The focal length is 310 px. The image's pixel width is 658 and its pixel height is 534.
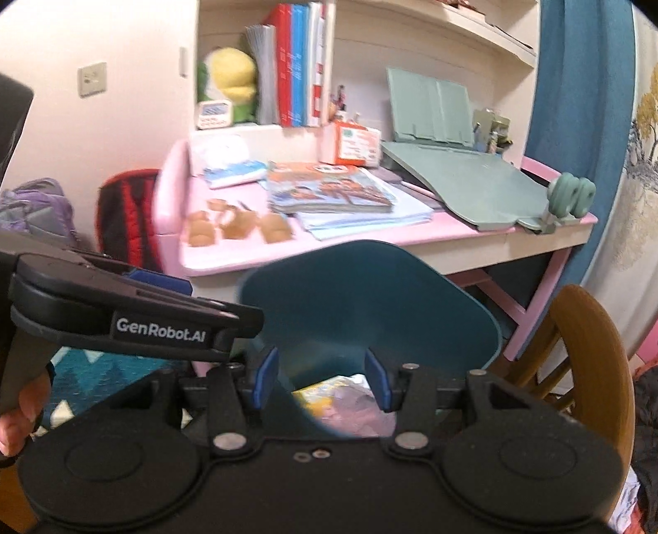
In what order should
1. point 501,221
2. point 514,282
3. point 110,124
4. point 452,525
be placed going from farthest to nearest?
point 514,282 → point 110,124 → point 501,221 → point 452,525

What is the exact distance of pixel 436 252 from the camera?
18.41 inches

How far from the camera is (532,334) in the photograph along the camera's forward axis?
104.1cm

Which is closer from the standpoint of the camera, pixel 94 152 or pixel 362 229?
pixel 362 229

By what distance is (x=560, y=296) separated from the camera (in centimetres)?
33.5

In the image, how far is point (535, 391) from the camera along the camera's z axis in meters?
0.33

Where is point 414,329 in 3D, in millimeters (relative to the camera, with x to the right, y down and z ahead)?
(113, 81, 387)

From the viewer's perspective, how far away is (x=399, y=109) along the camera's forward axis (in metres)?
0.74

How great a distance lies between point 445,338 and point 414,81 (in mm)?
740

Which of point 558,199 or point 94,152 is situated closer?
point 558,199

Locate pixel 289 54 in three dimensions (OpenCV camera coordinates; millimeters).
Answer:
(-79, -436, 516)

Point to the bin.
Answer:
(340, 396)

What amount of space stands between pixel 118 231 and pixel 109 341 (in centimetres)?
79.3

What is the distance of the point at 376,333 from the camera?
0.44 m

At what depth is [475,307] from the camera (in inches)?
12.02

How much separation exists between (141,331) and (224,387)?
3.8 centimetres

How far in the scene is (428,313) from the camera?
1.197ft

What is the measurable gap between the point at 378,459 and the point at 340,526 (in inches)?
0.71
